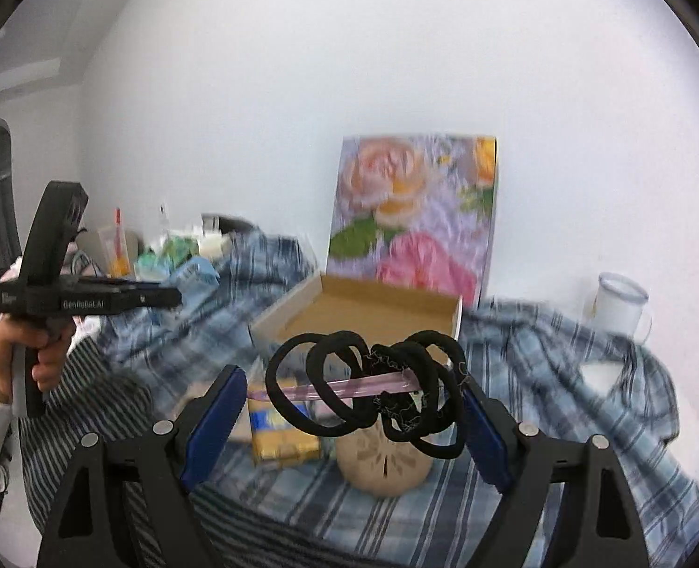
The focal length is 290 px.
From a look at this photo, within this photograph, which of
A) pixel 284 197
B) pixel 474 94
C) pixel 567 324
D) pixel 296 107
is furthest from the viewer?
pixel 284 197

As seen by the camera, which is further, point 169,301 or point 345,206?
point 345,206

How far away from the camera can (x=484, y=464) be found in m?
0.070

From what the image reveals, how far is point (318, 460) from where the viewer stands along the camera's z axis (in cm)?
21.6

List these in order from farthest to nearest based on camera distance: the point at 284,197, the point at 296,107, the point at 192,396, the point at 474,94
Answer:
the point at 284,197 > the point at 296,107 > the point at 474,94 > the point at 192,396

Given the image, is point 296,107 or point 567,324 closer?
point 567,324

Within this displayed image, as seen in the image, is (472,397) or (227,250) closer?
(472,397)

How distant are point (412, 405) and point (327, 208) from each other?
0.584m

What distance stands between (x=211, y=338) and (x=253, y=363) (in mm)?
99

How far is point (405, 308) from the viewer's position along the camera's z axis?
17.32 inches

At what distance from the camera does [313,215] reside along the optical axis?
2.158ft

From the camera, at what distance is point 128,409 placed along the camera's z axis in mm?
205

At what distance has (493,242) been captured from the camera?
0.491 metres

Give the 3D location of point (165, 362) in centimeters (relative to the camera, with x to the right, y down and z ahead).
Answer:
(-26.1, 11.0, 33.6)

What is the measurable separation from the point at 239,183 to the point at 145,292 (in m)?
0.624

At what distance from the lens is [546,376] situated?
0.265 metres

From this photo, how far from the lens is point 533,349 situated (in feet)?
0.975

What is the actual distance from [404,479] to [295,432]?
0.321 ft

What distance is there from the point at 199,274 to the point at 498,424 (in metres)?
0.253

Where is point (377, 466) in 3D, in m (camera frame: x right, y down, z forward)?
(0.022, 0.141, 0.189)

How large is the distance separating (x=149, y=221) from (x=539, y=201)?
141.6 centimetres

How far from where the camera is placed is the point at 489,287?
52.4cm

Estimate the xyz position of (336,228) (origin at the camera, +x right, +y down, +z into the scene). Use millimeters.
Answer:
(-25, -108, 553)
